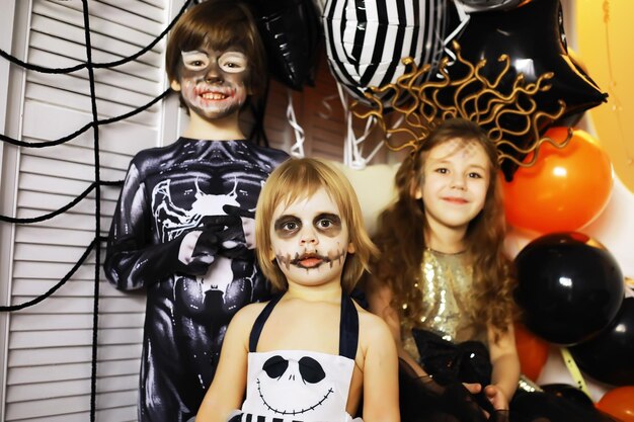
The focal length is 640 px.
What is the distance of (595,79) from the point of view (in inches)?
100

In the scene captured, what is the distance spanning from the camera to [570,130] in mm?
1908

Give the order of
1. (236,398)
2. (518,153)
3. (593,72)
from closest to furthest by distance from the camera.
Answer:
(236,398), (518,153), (593,72)

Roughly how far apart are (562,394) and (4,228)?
156 centimetres

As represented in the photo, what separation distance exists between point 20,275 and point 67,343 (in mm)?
201

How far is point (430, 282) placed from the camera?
5.79 feet

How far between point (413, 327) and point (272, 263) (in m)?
0.48

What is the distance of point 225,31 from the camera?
1.64 m

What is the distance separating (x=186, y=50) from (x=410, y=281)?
2.80 feet

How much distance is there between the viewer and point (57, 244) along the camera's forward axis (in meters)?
1.54

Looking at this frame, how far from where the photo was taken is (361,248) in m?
1.43

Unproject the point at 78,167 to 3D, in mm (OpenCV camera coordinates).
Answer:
(-595, -109, 1586)

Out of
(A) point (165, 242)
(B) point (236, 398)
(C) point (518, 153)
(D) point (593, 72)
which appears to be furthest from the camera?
(D) point (593, 72)

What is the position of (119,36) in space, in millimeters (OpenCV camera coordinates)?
(-523, -460, 1680)

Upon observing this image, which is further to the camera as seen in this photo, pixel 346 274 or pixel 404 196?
pixel 404 196

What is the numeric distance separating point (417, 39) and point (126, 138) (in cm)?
85

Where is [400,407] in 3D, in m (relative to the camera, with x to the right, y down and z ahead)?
(0.18, 0.42, 1.37)

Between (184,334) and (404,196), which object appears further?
(404,196)

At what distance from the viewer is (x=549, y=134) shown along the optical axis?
197 cm

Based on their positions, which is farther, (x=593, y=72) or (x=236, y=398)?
(x=593, y=72)

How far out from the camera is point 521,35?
1.85m

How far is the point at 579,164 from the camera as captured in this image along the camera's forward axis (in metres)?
1.91

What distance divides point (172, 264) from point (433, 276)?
28.4 inches
